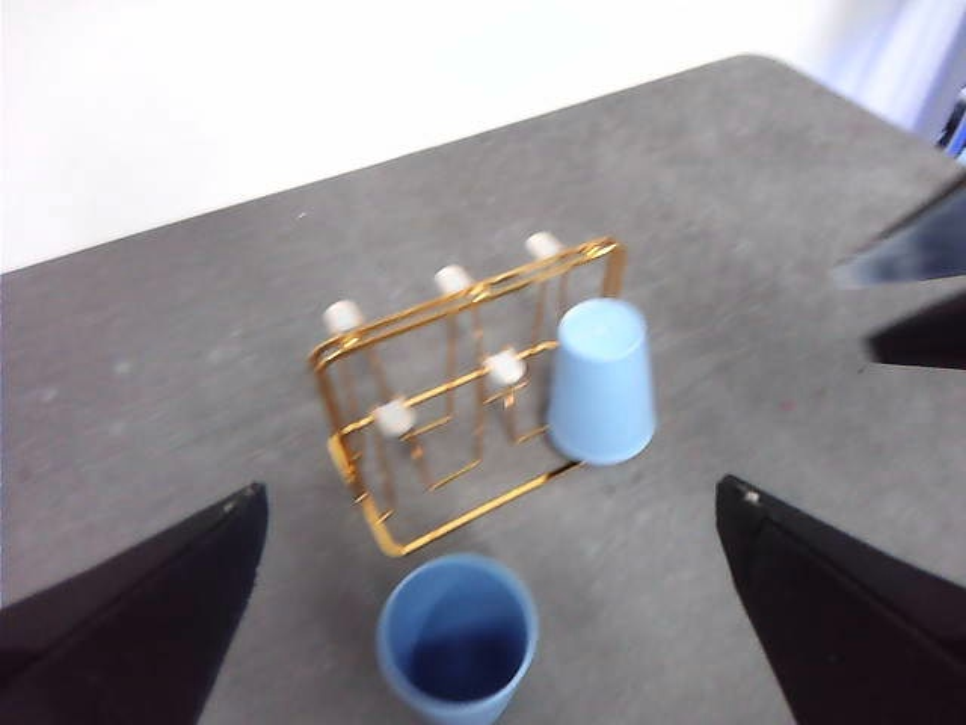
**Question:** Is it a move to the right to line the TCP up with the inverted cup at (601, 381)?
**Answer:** yep

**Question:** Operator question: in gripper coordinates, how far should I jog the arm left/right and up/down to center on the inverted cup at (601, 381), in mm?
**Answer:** 73mm to the right, then 104mm down

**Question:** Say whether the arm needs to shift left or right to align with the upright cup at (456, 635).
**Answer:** left

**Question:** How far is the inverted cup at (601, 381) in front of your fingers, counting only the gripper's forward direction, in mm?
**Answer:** approx. 319mm

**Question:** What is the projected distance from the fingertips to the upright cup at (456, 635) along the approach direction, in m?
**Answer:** approx. 0.244m

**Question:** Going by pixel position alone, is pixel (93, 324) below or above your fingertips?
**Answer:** above

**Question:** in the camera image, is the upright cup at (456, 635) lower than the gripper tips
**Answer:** yep

